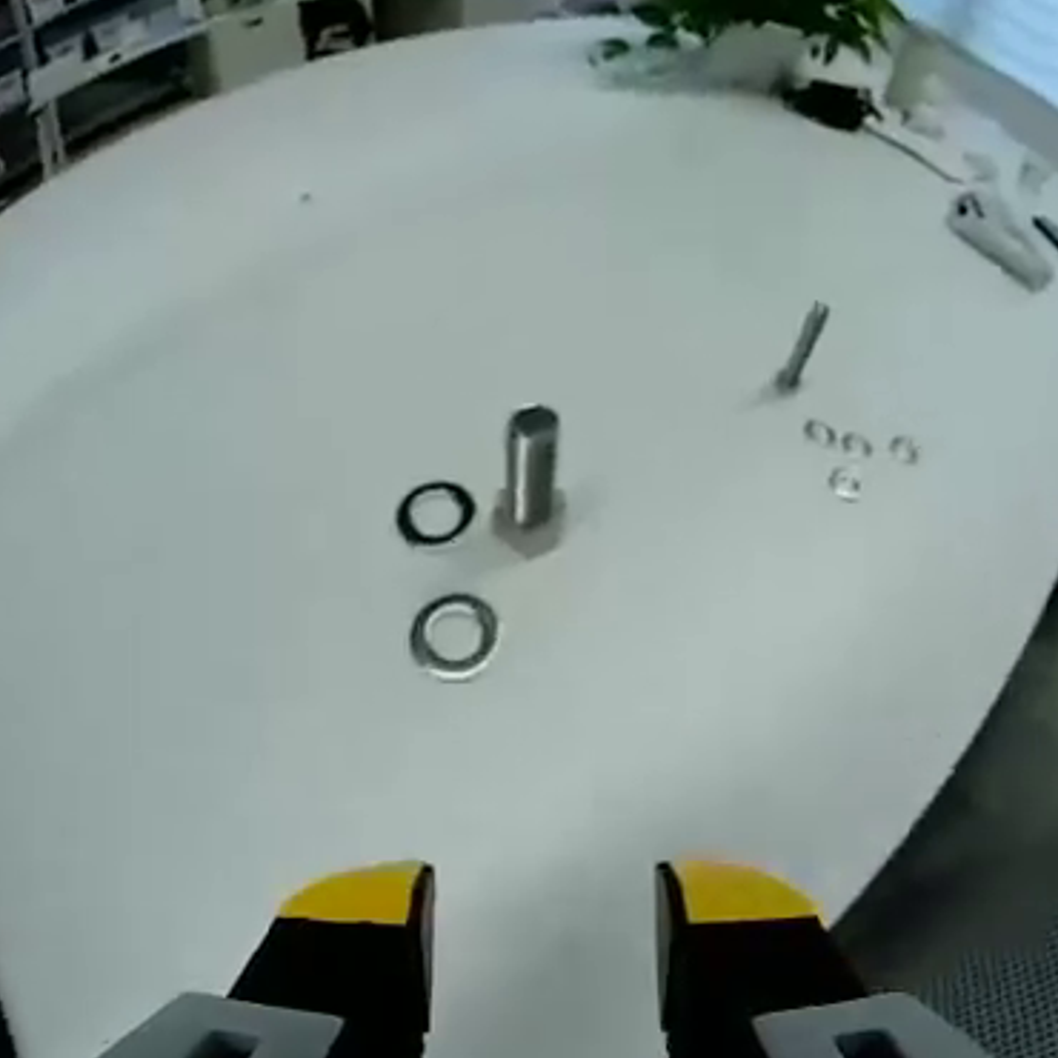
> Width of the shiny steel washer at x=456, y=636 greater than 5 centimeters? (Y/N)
N
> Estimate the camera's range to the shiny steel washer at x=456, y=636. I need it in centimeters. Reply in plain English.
Looking through the camera, the shiny steel washer at x=456, y=636 is about 23.9 centimeters away.
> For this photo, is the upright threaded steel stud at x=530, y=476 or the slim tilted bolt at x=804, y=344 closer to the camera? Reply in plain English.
Of the upright threaded steel stud at x=530, y=476 and the slim tilted bolt at x=804, y=344, the camera is closer to the upright threaded steel stud.
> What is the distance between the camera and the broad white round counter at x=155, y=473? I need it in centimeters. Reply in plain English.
The distance between the lens and the broad white round counter at x=155, y=473 is 27.2 centimeters.
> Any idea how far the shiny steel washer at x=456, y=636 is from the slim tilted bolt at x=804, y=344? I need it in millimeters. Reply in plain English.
The actual distance between the shiny steel washer at x=456, y=636 and the slim tilted bolt at x=804, y=344 is close to 231 millimeters.
